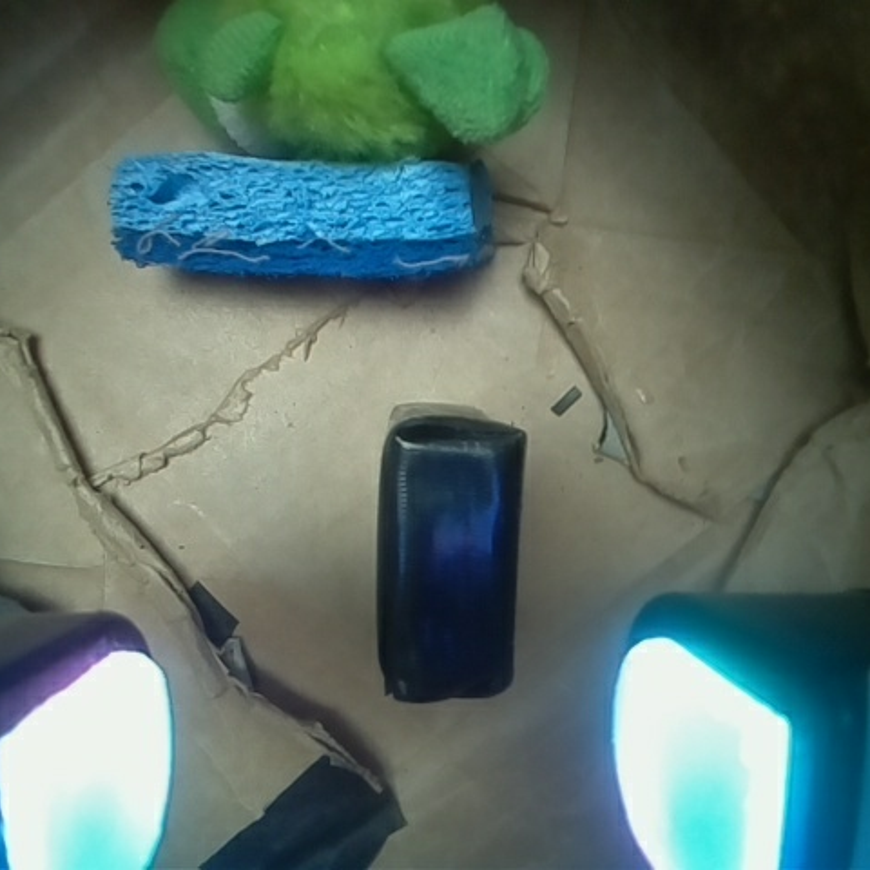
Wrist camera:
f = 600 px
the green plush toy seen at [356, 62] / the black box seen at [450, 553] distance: 76 millimeters.
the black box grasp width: 23 millimeters.
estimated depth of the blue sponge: 106 millimeters.
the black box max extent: 48 millimeters.
